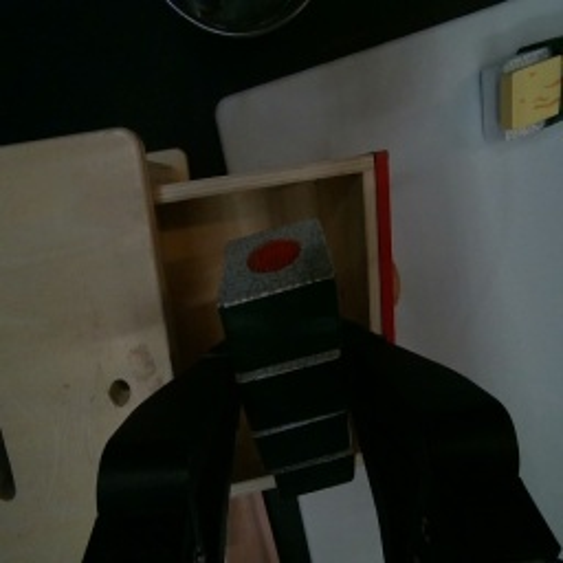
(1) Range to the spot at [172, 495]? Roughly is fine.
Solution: Approximately 3 inches
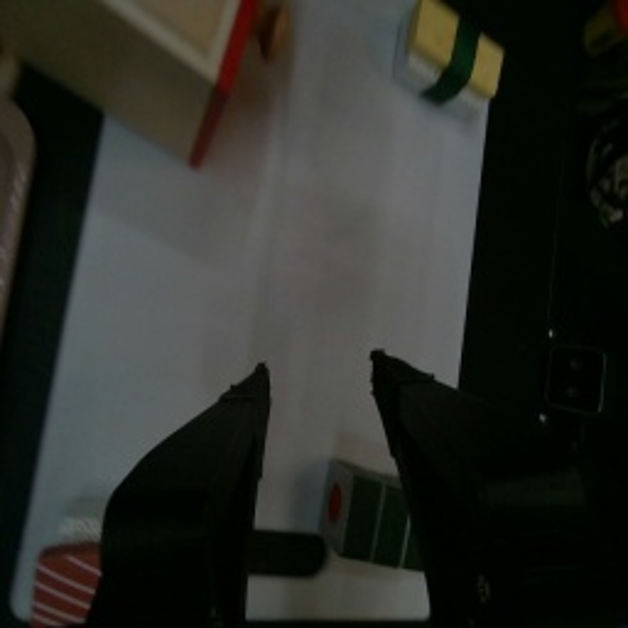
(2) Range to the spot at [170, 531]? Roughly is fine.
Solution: Approximately 3 inches
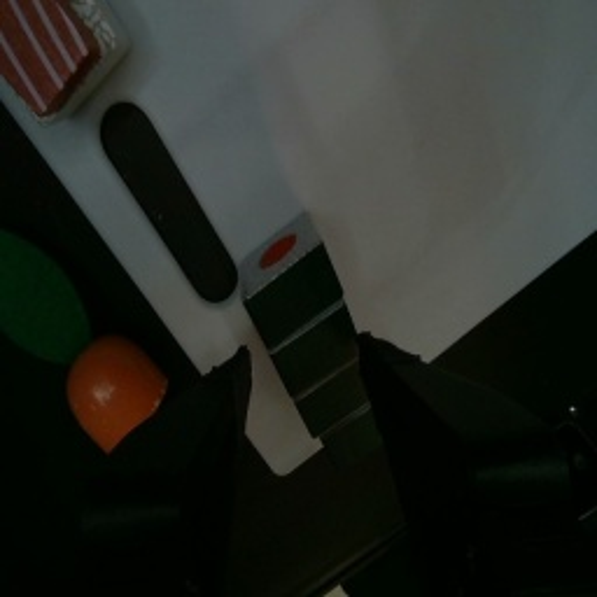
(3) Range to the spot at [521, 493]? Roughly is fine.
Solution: Approximately 3 inches
